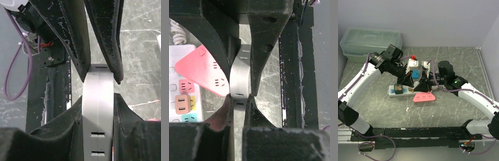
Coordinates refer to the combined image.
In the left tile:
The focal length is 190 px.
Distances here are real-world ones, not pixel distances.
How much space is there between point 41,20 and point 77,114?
37.8 cm

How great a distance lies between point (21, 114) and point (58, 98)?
10.3cm

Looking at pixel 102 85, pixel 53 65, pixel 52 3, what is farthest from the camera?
pixel 53 65

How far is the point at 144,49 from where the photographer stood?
399 millimetres

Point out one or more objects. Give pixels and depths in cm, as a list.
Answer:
- flat grey-white adapter plug (97, 113): 9.7 cm

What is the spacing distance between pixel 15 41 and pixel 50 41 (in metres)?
0.142

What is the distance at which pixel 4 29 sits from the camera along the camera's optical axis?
2.110 ft

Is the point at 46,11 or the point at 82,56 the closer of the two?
the point at 46,11

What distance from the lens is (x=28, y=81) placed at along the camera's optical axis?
510 mm

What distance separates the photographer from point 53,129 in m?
0.080

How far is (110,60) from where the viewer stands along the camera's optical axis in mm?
104

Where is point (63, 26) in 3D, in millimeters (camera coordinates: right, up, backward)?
(-8, 26, -89)

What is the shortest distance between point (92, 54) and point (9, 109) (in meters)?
0.252

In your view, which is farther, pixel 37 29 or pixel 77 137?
pixel 37 29

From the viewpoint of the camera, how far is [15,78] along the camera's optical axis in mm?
539

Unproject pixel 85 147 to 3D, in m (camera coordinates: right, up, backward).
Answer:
(0.003, -0.036, -0.104)

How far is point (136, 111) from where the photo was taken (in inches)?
14.23

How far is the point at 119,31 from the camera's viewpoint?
0.092 meters
